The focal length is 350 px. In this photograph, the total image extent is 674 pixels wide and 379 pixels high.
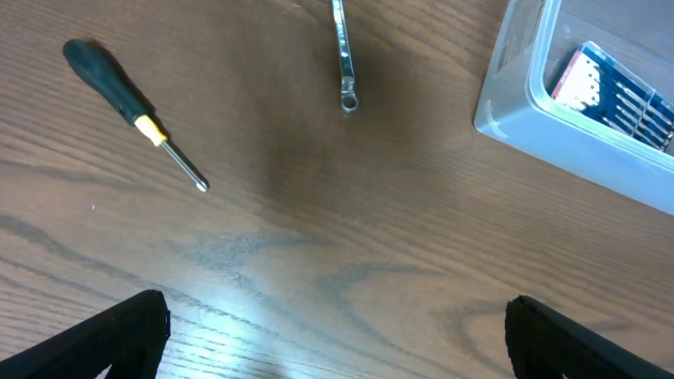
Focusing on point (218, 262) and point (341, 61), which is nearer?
point (218, 262)

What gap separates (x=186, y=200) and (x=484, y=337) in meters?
0.28

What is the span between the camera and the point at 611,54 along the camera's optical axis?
1.154 feet

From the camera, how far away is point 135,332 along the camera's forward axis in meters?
0.08

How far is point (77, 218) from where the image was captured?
0.857ft

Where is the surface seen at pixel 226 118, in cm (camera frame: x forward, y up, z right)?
(28.7, 5.9, -9.1)

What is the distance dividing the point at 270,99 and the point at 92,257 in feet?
0.60

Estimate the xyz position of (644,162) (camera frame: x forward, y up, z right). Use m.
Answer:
(0.238, 0.019, 0.214)

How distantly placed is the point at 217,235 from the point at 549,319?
0.24 m

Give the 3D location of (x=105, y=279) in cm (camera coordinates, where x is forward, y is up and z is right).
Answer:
(26.0, -6.8, -17.5)

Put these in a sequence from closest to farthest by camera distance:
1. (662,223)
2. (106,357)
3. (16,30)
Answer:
(106,357)
(16,30)
(662,223)

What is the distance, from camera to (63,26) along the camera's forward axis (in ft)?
0.90

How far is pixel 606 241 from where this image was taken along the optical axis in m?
0.33

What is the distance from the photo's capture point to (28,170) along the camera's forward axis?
10.20 inches

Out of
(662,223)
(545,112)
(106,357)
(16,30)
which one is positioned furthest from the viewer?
(662,223)

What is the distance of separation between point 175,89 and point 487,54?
28.5cm

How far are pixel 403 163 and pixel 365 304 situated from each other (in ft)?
0.41

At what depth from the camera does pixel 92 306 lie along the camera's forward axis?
0.843ft

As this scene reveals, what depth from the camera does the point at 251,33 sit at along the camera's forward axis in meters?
0.30

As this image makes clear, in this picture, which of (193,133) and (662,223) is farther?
(662,223)

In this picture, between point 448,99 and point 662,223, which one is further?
point 662,223

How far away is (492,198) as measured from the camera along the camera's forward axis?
318 millimetres

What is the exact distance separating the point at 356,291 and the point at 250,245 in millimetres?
95
